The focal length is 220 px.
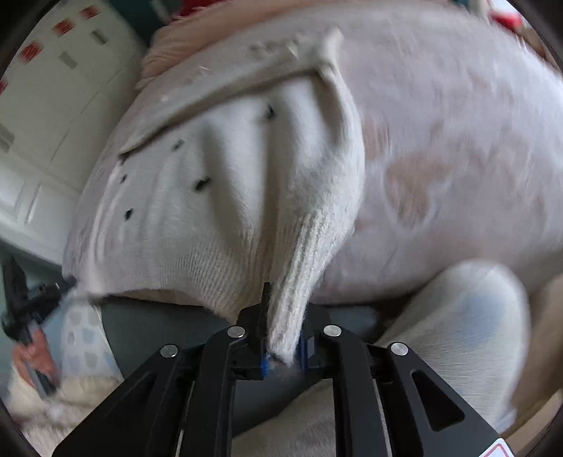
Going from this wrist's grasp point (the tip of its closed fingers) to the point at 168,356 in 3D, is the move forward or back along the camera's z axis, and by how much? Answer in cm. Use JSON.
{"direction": "back", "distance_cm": 6.8}

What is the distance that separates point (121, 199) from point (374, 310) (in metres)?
0.40

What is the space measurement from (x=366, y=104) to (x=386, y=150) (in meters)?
0.07

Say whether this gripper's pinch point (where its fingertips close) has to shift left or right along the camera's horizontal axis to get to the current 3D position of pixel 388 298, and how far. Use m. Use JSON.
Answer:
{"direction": "right", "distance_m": 0.078}

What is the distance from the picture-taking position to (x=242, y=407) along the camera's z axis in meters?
0.14

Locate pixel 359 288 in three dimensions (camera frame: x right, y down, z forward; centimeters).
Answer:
(5.7, 3.8, 15.2)

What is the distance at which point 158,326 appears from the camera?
0.21 m

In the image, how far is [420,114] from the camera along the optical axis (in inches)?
6.56

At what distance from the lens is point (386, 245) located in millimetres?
148

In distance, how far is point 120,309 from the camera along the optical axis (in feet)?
0.81

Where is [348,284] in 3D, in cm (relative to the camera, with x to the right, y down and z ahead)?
(4.9, 3.6, 15.5)

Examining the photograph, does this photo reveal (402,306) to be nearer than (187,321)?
Yes

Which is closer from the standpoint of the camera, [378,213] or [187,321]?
[378,213]

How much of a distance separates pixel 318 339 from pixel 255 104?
0.27 metres

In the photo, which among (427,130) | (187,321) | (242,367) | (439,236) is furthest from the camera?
(187,321)

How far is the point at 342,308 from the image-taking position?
0.519ft

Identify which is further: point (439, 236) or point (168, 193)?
point (168, 193)

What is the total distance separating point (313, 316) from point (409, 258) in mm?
96

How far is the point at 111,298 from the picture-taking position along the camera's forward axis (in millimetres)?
262

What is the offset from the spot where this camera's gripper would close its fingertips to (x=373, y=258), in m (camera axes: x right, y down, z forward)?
(0.065, -0.020, 0.020)

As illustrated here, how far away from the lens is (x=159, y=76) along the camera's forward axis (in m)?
0.72

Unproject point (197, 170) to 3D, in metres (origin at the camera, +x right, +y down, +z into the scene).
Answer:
(-0.099, -0.077, 0.231)

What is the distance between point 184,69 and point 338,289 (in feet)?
2.84

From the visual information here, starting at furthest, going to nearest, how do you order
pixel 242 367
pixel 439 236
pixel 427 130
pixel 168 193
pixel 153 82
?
pixel 153 82, pixel 168 193, pixel 427 130, pixel 439 236, pixel 242 367

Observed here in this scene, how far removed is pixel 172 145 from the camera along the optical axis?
286 millimetres

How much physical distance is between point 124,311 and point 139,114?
2.083 feet

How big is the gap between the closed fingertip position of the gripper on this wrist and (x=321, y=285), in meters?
0.04
